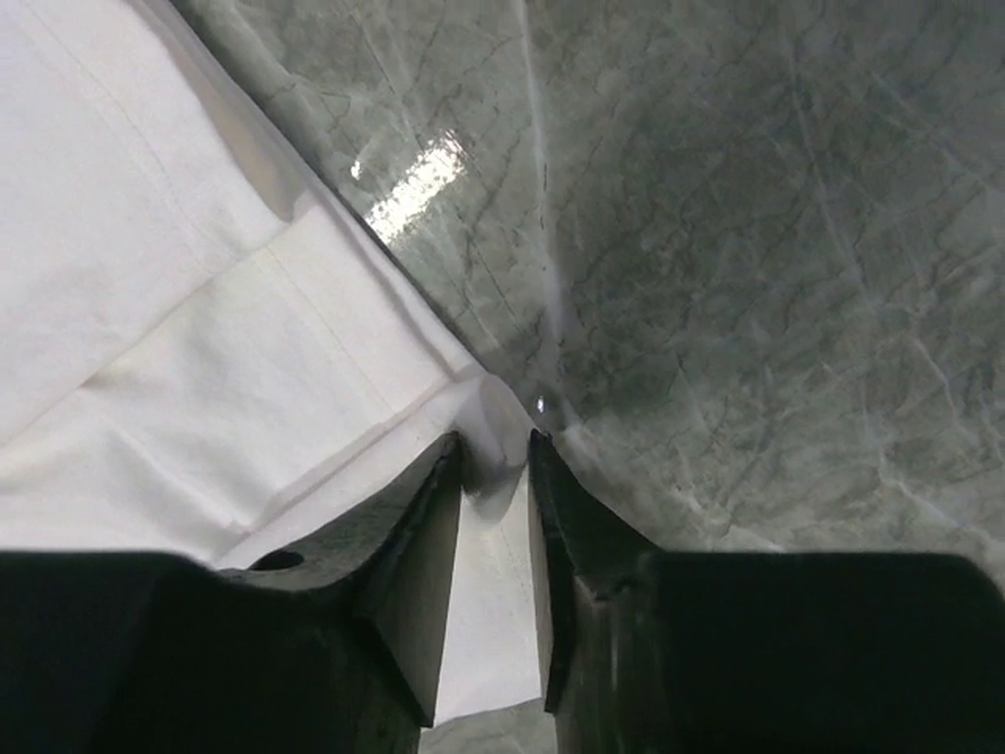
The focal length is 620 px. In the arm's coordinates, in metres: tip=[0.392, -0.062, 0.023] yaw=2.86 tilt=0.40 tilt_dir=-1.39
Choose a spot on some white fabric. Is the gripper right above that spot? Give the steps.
White fabric: pixel (225, 369)
Where the gripper would land: (495, 443)
Error right in the picture ≈ -0.075 m
Error up in the picture ≈ 0.011 m
Picture right, in the arm's axes = (cos(yaw), sin(yaw)) = (cos(2.86), sin(2.86)) = (-0.961, 0.278)
Picture up, in the arm's axes = (-sin(yaw), cos(yaw)) = (-0.278, -0.961)
Move = error right × picture right + error up × picture up = -0.075 × (-0.961, 0.278) + 0.011 × (-0.278, -0.961) = (0.069, -0.031) m
Target = tip + move = (0.392, -0.062) + (0.069, -0.031) = (0.461, -0.093) m
Length of the move = √(0.069² + (-0.031)²) = 0.076 m
Lined up (within 0.02 m)? 0.076 ≥ 0.02, so no
